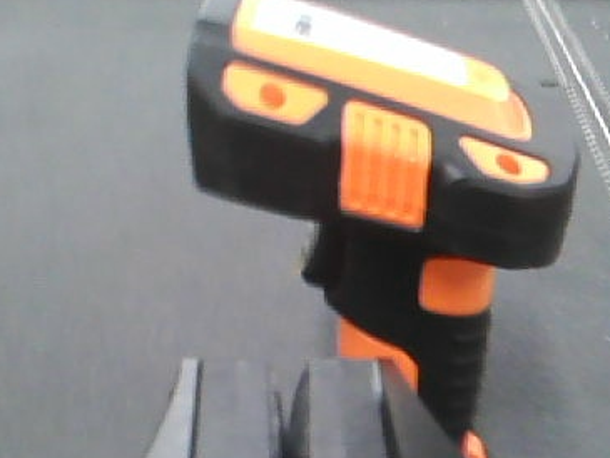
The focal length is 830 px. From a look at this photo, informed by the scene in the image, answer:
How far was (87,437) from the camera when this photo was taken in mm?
332

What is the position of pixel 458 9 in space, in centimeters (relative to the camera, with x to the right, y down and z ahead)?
(13.3, -19.1, 71.5)

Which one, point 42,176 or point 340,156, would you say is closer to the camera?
point 340,156

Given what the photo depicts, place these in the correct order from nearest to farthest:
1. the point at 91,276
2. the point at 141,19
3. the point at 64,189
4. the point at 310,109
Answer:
1. the point at 310,109
2. the point at 91,276
3. the point at 64,189
4. the point at 141,19

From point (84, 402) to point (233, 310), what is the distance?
83mm

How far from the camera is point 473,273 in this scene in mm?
229

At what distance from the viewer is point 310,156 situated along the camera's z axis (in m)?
0.189

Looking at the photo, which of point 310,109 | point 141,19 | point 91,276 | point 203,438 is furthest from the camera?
point 141,19

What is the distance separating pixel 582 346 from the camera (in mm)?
373

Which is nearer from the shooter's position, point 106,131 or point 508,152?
point 508,152

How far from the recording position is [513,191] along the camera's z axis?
0.629 ft

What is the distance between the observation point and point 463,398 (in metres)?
0.253

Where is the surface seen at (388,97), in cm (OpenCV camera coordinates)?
(2.0, -3.1, 19.5)

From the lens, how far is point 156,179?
495 mm

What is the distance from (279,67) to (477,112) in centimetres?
4.9

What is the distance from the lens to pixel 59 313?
395 mm

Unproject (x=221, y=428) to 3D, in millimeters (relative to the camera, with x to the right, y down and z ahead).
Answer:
(-10, 24, 98)

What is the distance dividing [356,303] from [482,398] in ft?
0.432

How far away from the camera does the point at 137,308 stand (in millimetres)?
398

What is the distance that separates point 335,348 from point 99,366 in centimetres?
10.5

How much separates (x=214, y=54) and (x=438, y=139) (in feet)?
0.183

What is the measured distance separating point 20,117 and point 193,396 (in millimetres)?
502
